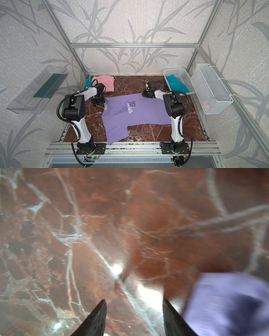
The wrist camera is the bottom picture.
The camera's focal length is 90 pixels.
Does reaching the lavender t-shirt @ column 226, row 303 mean moving the hand left or right? -> Right
